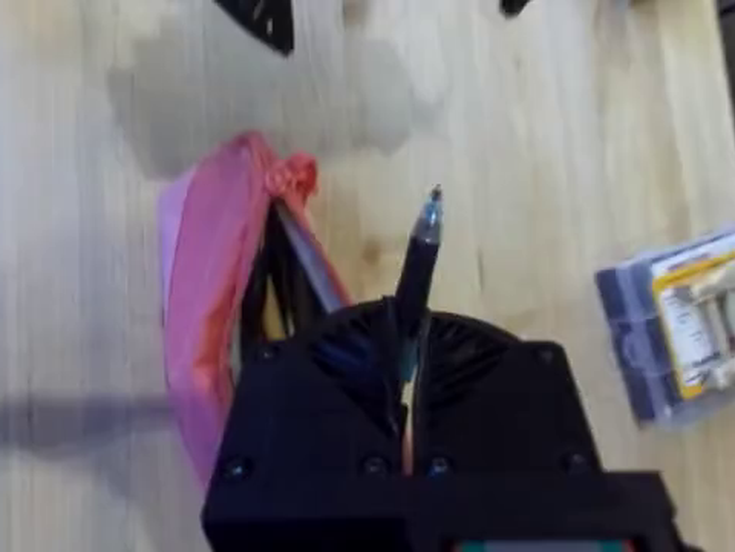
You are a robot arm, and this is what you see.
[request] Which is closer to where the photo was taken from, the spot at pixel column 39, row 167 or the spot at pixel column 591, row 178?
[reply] The spot at pixel column 39, row 167.
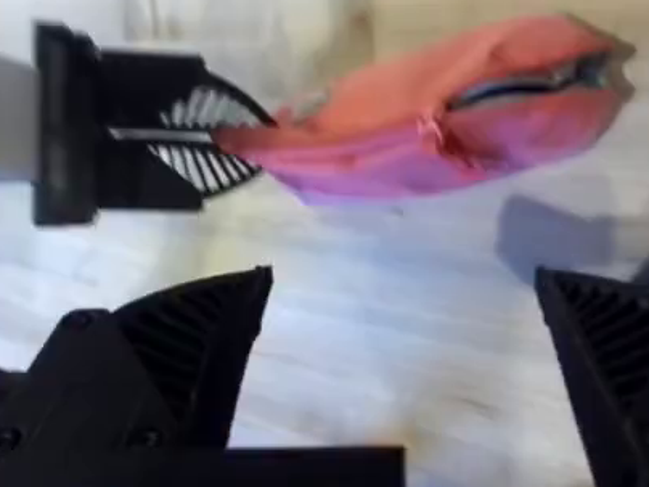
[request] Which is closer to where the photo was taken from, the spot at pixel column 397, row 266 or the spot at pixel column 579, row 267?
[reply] The spot at pixel column 579, row 267.
